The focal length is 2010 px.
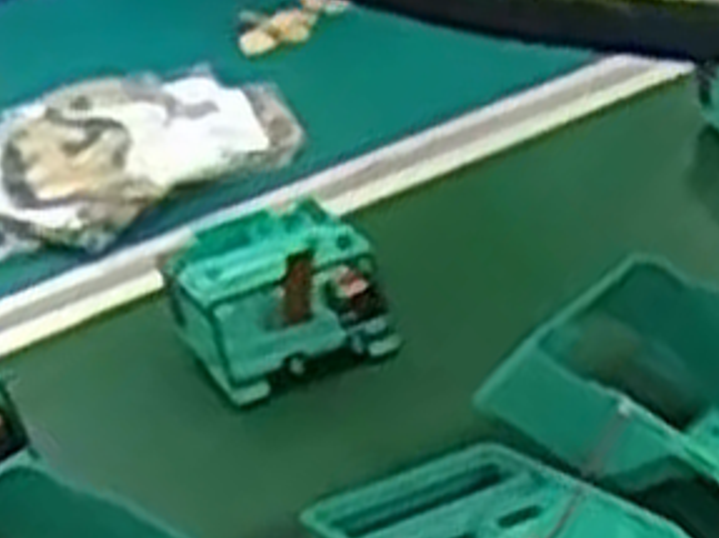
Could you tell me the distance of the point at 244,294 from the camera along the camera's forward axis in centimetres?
78.6

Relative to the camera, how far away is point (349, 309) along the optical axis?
0.799 m

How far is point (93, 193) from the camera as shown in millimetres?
901

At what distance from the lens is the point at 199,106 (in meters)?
0.971

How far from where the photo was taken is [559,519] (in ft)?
2.167

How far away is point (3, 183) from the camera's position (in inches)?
35.66

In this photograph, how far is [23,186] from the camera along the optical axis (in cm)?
90.6

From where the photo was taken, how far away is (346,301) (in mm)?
798

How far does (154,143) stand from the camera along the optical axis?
0.933 meters
